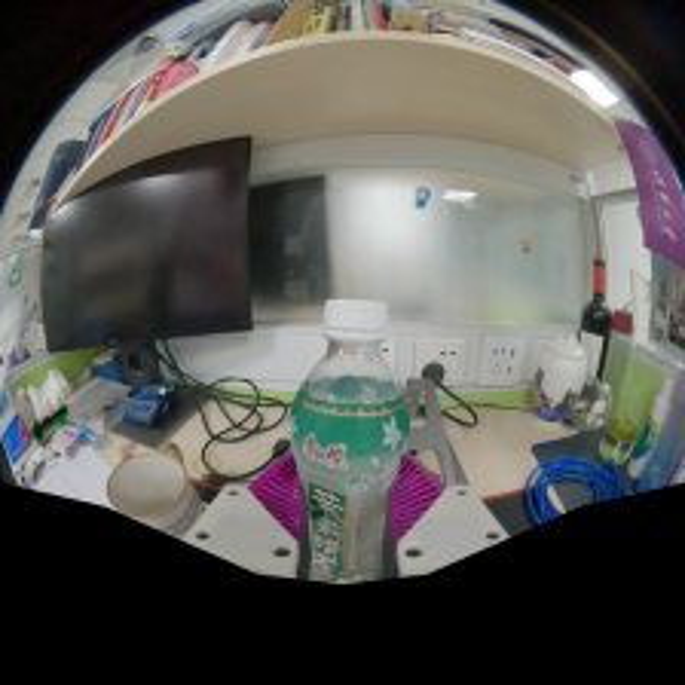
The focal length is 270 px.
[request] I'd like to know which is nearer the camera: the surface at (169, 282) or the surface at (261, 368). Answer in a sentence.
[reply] The nearer to the camera, of the surface at (169, 282) and the surface at (261, 368), is the surface at (169, 282).
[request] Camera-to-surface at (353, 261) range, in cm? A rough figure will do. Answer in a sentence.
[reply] The surface at (353, 261) lies at roughly 41 centimeters from the camera.
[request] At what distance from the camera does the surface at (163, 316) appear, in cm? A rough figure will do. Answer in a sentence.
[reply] The surface at (163, 316) sits 36 centimeters from the camera.
